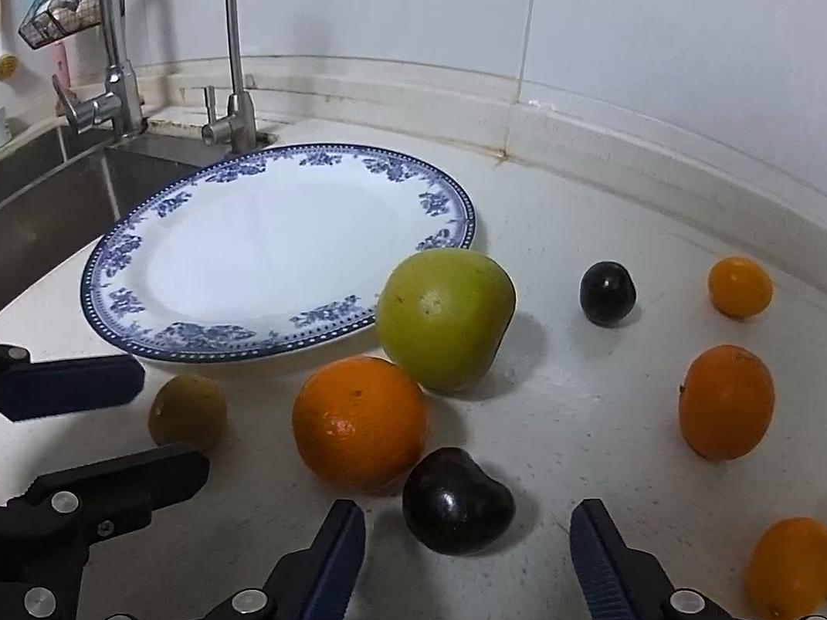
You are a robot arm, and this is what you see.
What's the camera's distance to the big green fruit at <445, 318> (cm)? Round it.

14 centimeters.

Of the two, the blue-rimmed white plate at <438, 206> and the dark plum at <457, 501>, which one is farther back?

The blue-rimmed white plate.

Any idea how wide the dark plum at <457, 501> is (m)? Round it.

0.03 meters.

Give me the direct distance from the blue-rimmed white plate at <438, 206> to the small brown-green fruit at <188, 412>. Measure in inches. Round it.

7 inches.

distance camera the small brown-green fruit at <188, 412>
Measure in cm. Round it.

13 centimeters.

